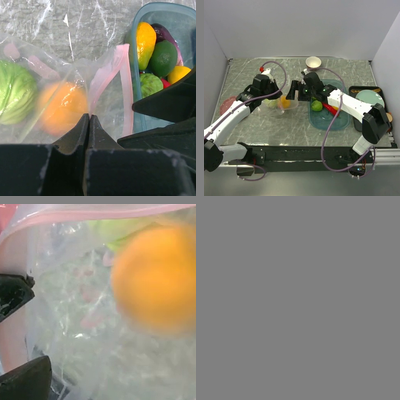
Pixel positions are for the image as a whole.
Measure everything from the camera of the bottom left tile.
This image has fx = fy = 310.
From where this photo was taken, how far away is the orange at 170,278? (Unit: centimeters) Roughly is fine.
About 19 cm.

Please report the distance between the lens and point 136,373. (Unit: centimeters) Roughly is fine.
About 37 cm.

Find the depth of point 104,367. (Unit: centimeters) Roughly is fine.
I'd estimate 41 cm.

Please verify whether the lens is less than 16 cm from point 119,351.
nope

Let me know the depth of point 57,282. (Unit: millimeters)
Around 467 mm.

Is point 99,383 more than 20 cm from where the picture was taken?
yep

